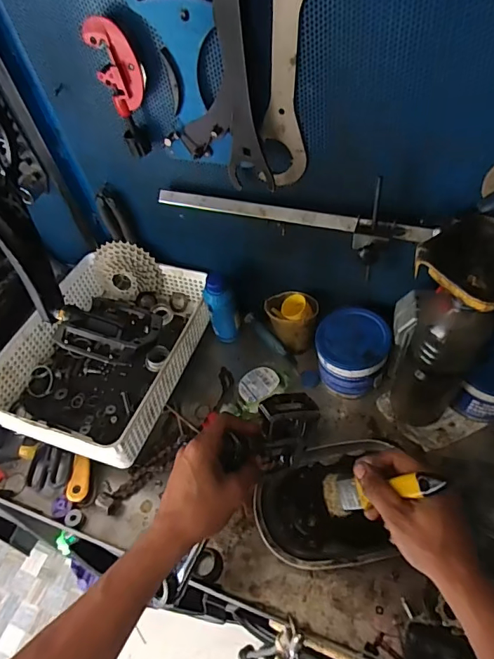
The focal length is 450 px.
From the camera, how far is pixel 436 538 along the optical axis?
1.325ft

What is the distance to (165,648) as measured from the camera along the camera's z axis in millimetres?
1269

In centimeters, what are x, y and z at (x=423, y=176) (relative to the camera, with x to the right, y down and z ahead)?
(19.1, -16.5, 49.1)

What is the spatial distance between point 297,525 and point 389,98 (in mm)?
511

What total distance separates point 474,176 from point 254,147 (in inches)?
9.24

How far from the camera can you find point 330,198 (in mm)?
555

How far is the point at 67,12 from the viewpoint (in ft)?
1.623

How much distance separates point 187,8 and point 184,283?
414 mm

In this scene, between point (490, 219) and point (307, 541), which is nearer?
point (490, 219)

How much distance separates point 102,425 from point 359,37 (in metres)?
0.579

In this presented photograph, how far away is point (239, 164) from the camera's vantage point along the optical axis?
0.560 m

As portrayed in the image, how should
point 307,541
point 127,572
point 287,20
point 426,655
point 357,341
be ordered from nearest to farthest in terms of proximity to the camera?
1. point 127,572
2. point 287,20
3. point 426,655
4. point 307,541
5. point 357,341

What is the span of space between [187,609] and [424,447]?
1.604 feet

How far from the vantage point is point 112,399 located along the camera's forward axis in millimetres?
696

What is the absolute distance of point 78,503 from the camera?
64.0 centimetres

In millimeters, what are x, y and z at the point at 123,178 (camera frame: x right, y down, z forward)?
(-184, -225, 677)

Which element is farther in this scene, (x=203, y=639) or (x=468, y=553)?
(x=203, y=639)

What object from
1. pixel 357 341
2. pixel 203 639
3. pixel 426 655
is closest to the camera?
pixel 426 655

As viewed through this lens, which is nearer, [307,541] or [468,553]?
[468,553]

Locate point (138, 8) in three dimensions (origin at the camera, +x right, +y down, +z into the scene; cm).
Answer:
(-11.0, -32.5, 46.0)

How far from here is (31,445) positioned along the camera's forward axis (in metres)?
0.693

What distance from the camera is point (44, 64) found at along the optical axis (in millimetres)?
561

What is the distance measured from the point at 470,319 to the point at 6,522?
1.297m
